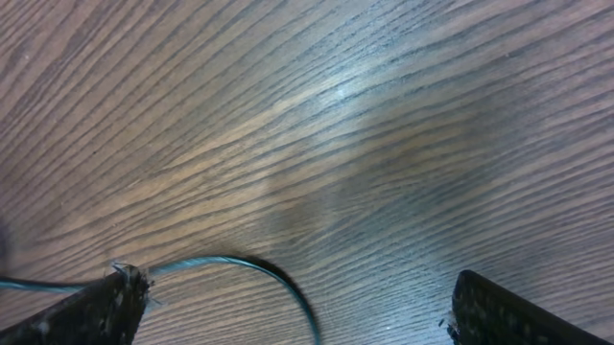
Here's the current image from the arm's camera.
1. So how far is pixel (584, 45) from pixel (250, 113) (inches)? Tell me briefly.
About 6.2 inches.
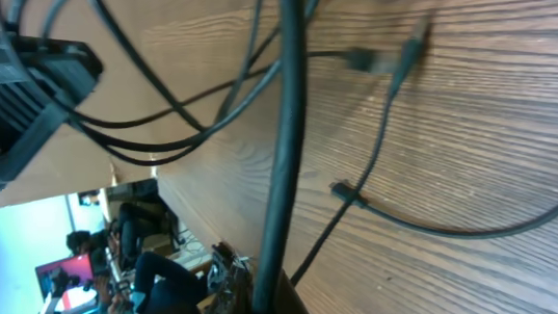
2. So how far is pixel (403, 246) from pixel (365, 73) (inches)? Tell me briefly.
About 5.4 inches.
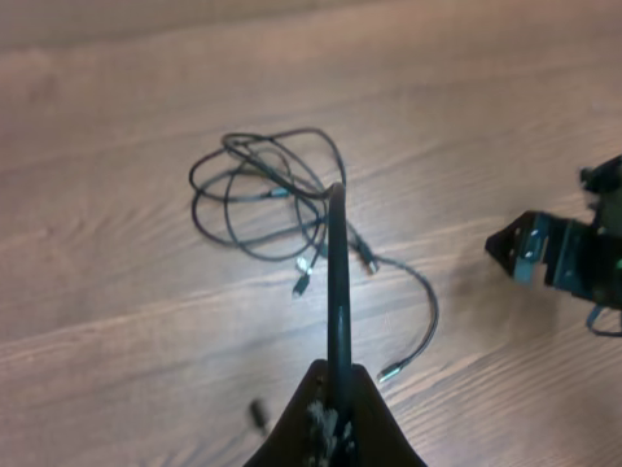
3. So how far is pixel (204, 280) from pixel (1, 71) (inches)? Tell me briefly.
About 15.0 inches.
